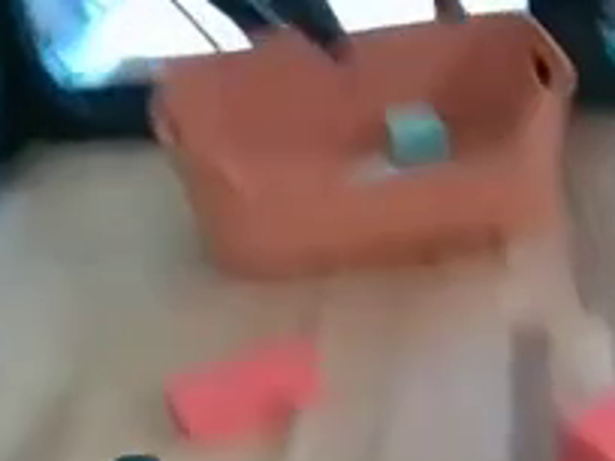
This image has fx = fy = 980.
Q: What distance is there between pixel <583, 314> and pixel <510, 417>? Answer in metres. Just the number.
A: 0.076
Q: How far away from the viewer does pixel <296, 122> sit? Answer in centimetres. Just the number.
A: 58.8
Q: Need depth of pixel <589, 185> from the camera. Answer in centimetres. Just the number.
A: 53.8
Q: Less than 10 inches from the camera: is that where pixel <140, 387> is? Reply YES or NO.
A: NO.
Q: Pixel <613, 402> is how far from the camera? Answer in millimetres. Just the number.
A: 341
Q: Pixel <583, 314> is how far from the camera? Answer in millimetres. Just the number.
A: 437
